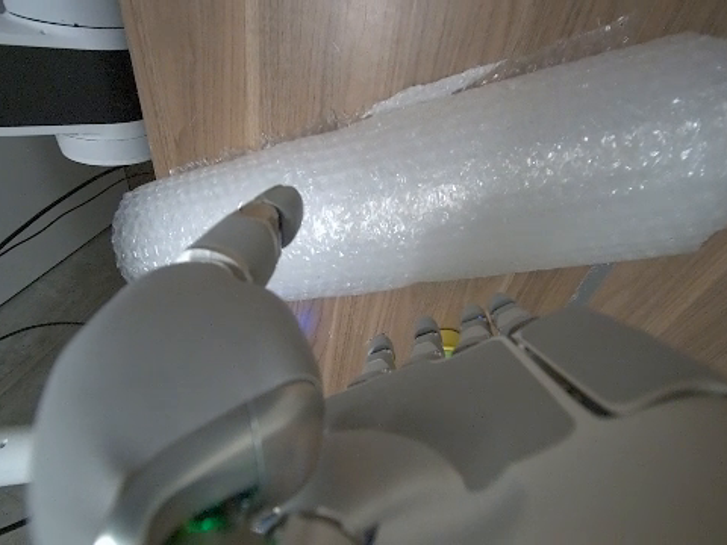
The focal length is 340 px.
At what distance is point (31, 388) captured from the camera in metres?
0.902

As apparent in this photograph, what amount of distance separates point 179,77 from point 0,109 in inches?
14.08

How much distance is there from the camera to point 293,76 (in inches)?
11.32

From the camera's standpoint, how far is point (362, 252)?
0.231 meters

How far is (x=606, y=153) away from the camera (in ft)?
0.575

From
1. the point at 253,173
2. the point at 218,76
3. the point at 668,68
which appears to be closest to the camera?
the point at 668,68

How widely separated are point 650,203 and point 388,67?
19.9cm

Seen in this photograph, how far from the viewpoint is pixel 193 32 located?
0.926 ft

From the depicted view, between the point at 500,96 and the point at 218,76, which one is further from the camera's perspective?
the point at 218,76

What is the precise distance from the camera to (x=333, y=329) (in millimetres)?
445

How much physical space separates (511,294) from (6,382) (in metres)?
1.261

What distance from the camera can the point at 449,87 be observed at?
267 millimetres

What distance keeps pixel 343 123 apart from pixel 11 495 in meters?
1.062

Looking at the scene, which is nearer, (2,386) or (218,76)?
(218,76)

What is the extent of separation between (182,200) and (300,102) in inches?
4.96

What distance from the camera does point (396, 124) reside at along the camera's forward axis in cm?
22.7

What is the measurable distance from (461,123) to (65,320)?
136.0 centimetres

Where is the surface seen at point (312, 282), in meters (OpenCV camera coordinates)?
(-0.039, 0.007, 0.258)

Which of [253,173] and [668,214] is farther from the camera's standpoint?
[253,173]

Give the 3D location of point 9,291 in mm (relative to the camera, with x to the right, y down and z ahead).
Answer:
(-1137, 57, 1080)

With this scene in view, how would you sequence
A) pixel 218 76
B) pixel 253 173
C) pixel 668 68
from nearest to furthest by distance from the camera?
pixel 668 68
pixel 253 173
pixel 218 76

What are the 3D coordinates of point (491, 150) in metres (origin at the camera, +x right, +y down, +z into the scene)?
(0.073, -0.064, 0.194)

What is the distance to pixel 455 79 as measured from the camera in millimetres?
265
